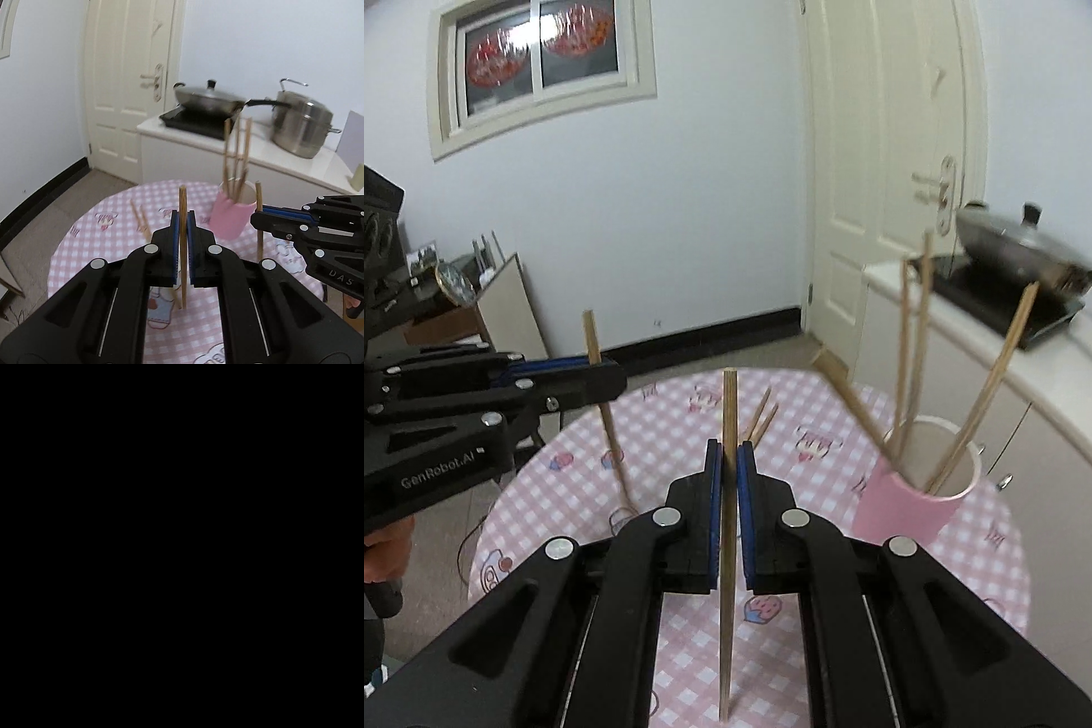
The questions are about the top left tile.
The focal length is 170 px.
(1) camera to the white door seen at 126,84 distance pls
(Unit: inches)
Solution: Looks like 41.3 inches.
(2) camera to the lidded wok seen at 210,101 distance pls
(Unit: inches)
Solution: Looks like 22.7 inches.
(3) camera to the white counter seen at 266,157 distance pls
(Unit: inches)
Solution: Looks like 21.4 inches.
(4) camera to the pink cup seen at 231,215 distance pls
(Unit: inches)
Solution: Looks like 12.0 inches.
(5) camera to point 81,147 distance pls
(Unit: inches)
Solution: Looks like 60.5 inches.
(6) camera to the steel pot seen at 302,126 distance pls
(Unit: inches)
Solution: Looks like 20.1 inches.
